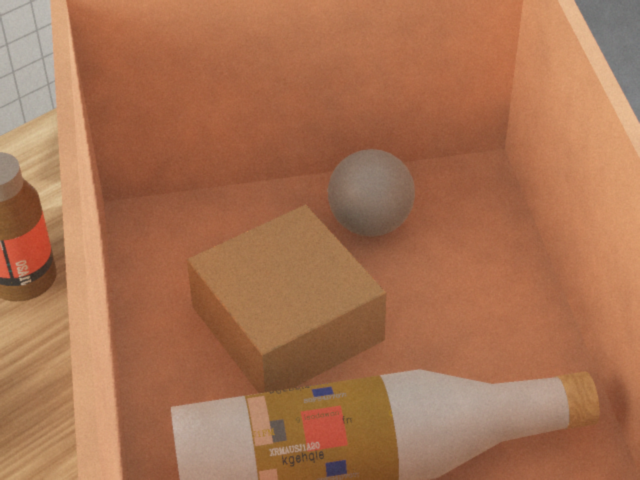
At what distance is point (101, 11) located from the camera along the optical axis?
2.514ft

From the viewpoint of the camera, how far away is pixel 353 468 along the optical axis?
67.9 cm

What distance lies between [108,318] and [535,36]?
314mm

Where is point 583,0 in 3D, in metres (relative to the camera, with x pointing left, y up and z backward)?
(-0.463, 0.421, -2.267)

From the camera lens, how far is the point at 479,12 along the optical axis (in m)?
0.818

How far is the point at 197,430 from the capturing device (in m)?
0.673

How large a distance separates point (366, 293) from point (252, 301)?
2.64 inches

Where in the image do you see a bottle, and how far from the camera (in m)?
(372, 426), 0.678 m

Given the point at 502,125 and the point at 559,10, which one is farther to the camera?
the point at 502,125

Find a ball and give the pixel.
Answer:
(371, 192)

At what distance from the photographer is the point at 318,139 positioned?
34.29 inches

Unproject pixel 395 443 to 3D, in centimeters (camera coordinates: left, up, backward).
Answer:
(-4.0, -10.7, -67.8)

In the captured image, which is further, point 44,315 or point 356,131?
point 356,131

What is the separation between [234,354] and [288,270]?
6.0cm

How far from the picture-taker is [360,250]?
2.765 ft

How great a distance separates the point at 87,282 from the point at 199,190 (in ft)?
0.924

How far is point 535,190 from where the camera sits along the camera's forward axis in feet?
2.782

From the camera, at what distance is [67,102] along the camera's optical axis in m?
0.691
